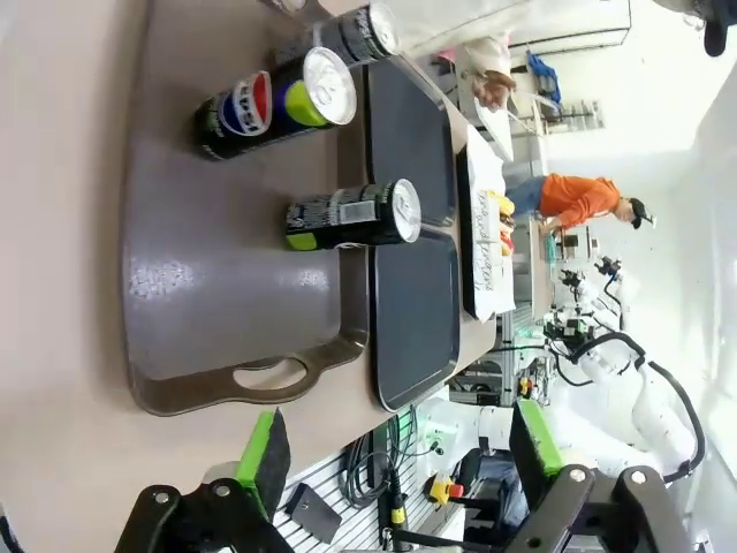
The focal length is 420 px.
Estimate the true distance between point [389, 341] and point [632, 255]. Roughly is fine.
Answer:
489 centimeters
What is the distance between the camera and point [350, 452]? Roughly is fine.
Answer:
75 centimeters
What margin of depth does point [62, 106] have over point [161, 525]? Roughly is fine.
Answer:
11 centimeters
Which is further off, point [126, 293] or point [389, 341]?
Answer:
point [389, 341]
From this vantage point, how far off is point [145, 180]? Roughly is fine.
Answer:
25 centimeters
is point [632, 255] further away than 200 centimeters from cam
(yes/no)
Answer:
yes
